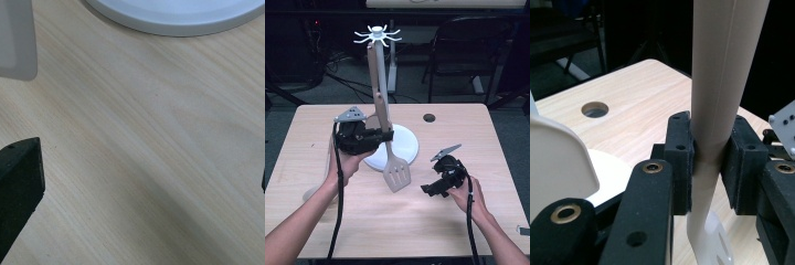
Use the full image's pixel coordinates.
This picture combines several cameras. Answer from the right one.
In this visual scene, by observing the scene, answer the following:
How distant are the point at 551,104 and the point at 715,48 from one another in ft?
1.542

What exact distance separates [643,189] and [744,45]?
0.156 ft

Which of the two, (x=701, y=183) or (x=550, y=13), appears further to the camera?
(x=550, y=13)

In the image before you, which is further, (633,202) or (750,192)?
(750,192)

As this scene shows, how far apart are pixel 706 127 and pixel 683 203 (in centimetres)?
2.9

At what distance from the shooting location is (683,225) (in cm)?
32.4

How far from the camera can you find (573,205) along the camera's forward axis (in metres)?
0.065

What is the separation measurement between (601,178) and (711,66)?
0.315m

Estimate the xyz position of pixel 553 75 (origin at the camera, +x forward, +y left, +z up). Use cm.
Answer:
(167.7, 71.5, 37.9)

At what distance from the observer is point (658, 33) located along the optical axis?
155.5 cm

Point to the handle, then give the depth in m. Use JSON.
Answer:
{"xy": [712, 111], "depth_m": 0.078}

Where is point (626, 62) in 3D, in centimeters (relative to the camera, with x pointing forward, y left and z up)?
(169.4, 24.1, 48.5)

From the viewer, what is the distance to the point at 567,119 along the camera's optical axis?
449 millimetres

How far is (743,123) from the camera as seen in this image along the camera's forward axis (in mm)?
101

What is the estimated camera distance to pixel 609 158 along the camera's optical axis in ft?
1.249

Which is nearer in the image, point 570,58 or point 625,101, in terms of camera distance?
point 625,101

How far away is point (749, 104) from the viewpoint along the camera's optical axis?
1443 millimetres

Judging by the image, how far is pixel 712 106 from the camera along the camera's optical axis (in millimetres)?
77
